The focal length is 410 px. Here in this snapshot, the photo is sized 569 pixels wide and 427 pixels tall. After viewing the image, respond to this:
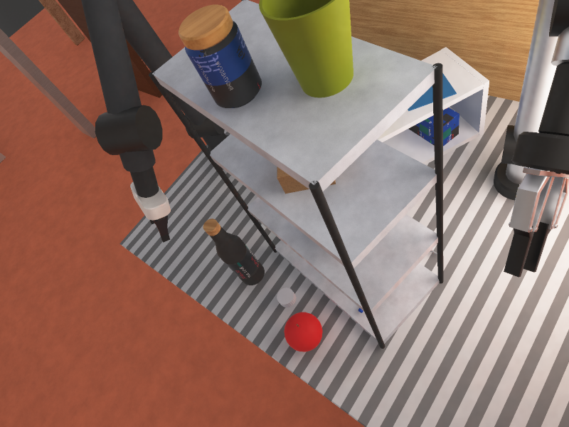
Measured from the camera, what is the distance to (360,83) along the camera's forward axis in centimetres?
44.0

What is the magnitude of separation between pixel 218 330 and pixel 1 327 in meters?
1.212

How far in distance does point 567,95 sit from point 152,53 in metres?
0.782

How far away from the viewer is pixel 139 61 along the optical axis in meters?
2.532

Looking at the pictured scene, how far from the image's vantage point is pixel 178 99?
1.026 meters

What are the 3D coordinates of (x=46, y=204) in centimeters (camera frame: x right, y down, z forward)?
(-143.4, -5.4, 249.6)

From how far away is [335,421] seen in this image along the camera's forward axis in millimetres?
1378

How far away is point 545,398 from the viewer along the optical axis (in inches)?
27.21

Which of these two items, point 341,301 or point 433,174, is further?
point 341,301

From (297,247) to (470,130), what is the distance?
21.96 inches

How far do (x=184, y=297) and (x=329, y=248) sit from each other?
1.414 meters

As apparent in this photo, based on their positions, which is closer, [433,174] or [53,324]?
[433,174]

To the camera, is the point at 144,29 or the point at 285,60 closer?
the point at 285,60

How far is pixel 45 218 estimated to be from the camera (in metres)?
2.427

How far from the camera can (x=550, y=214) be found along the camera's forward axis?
0.501m

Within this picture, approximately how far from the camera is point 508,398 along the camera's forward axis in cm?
70.7

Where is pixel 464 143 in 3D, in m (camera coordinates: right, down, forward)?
(0.437, -0.170, 1.007)
